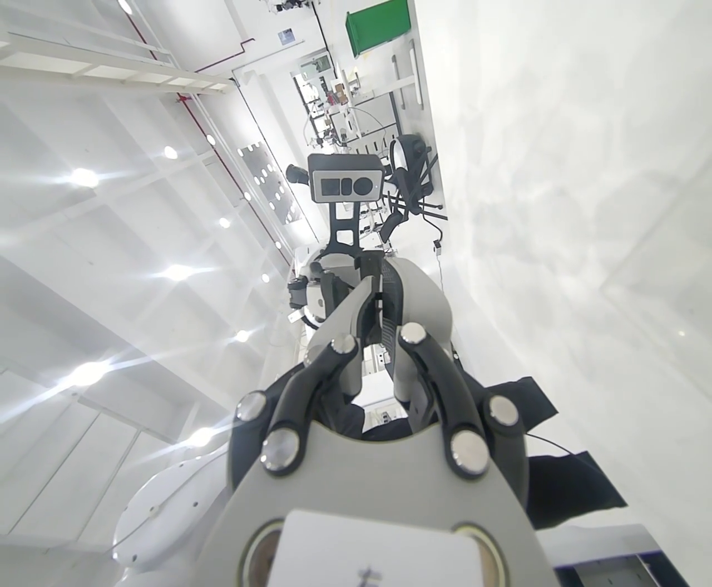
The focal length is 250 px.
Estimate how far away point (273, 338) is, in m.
6.683
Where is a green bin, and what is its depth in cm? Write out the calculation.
Location: (374, 25)
Endpoints: (348, 35), (409, 17)
Size in pixels = sqrt((409 - 348)**2 + (35 - 17)**2) = 64 px
Real size ~ 47.8 cm
Depth = focal length * real size / size in pixels = 250 * 47.8 / 64 = 186.7 cm
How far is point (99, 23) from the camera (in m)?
4.402
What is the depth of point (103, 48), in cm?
435.3
